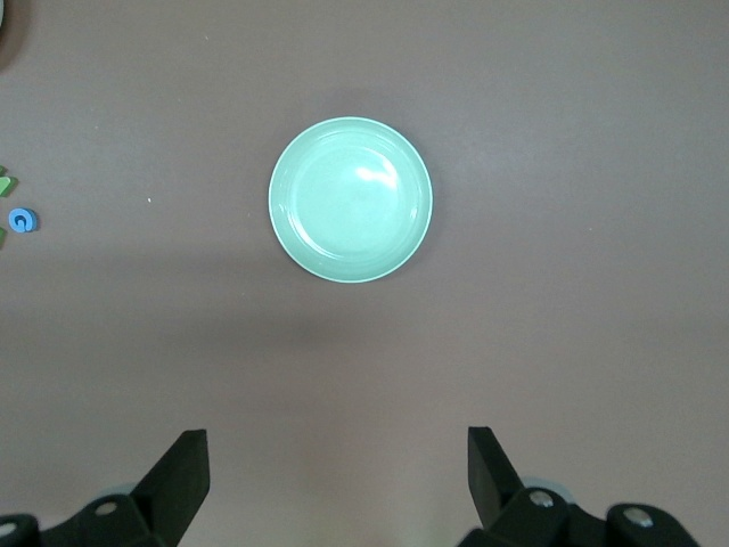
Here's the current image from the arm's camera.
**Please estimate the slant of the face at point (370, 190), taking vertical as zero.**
About 89°

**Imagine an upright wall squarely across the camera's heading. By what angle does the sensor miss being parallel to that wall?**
About 80°

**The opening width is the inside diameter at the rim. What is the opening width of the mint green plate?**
About 18.2 cm

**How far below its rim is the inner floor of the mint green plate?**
About 1.9 cm

